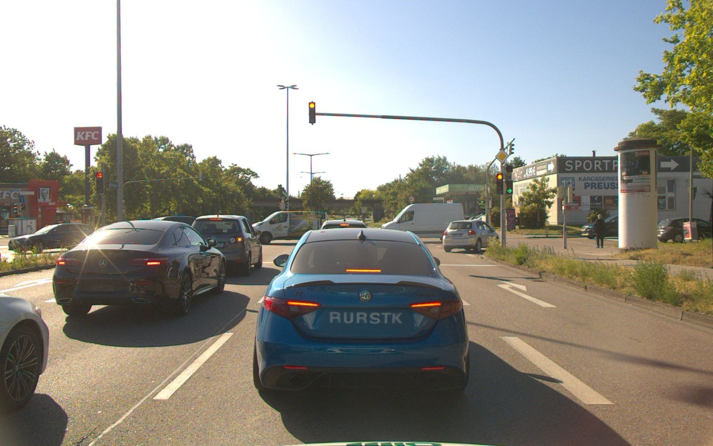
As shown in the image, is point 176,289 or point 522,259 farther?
point 522,259

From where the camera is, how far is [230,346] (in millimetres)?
7167

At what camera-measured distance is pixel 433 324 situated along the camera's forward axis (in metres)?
4.60

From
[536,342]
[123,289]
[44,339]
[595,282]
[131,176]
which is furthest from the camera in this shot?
[131,176]

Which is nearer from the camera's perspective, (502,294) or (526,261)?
(502,294)

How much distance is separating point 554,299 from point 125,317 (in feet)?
26.8

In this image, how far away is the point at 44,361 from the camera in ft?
16.7

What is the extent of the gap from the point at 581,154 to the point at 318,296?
5533cm

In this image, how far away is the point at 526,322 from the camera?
929 centimetres

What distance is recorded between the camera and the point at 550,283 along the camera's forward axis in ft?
50.0

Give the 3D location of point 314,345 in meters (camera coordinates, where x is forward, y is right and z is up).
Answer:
(4.51, -0.36, -0.90)

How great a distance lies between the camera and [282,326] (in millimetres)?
4597

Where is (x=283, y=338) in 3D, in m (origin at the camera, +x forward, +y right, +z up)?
(4.61, -0.61, -0.87)

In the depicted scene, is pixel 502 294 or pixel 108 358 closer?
pixel 108 358

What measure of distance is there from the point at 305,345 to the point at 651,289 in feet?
29.8

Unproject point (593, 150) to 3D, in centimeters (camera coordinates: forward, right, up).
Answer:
(6433, 2476, 707)

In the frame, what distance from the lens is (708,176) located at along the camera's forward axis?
1675 cm

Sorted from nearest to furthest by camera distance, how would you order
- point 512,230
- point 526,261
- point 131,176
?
point 526,261
point 512,230
point 131,176

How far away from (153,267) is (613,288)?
30.8 ft

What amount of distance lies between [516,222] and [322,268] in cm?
5260

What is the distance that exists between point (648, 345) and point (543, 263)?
36.4 feet

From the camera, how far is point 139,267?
8517 millimetres

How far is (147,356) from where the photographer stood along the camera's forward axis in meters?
6.75
